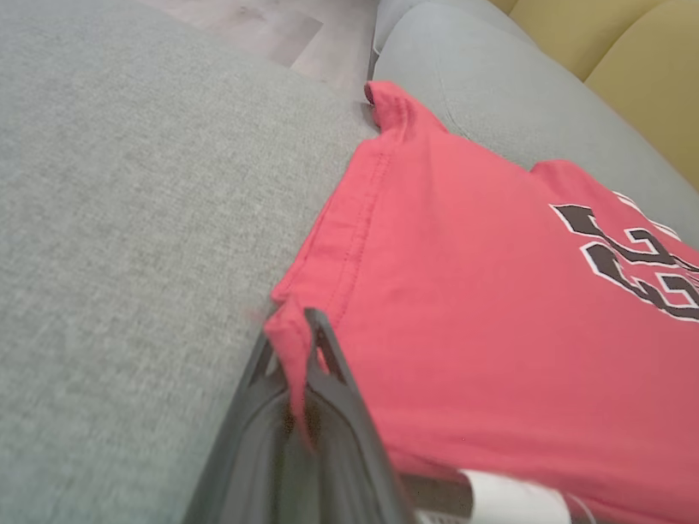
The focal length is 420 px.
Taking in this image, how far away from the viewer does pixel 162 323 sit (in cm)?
10.1

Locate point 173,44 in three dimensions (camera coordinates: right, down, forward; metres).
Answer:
(-0.101, -0.126, 0.236)

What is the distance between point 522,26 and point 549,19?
0.822ft

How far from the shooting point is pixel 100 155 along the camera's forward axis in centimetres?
13.5

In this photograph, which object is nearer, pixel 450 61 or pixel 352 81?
pixel 450 61

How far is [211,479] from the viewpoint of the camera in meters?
0.058

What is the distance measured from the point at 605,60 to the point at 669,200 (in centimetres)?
102.2

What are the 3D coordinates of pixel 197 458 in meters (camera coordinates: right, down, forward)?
(-0.032, 0.042, 0.084)

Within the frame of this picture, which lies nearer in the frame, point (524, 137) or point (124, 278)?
point (124, 278)

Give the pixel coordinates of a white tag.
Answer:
[509, 521]

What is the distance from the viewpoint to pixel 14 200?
107 millimetres

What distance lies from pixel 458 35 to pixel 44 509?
1015 mm

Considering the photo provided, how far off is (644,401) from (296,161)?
0.155 m

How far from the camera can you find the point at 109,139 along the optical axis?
0.142 metres

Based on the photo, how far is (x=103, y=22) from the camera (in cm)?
22.0

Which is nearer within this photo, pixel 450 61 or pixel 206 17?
pixel 450 61

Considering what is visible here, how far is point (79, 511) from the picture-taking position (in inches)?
2.70

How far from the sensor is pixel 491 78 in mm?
676
